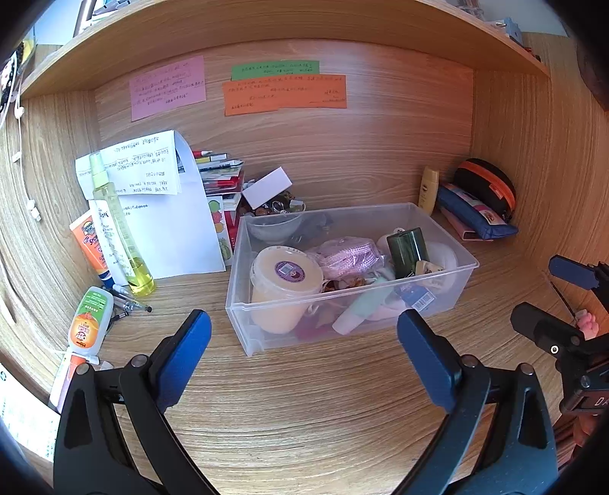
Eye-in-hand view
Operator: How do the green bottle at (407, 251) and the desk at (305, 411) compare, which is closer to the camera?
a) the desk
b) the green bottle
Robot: a
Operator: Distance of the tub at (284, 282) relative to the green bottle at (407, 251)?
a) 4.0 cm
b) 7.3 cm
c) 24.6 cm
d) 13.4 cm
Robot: d
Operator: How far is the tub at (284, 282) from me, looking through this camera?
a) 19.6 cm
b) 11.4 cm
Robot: a
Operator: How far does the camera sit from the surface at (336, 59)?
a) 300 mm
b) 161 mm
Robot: a
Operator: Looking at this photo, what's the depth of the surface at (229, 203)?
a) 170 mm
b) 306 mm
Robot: b
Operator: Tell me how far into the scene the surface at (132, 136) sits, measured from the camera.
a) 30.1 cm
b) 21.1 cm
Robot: a
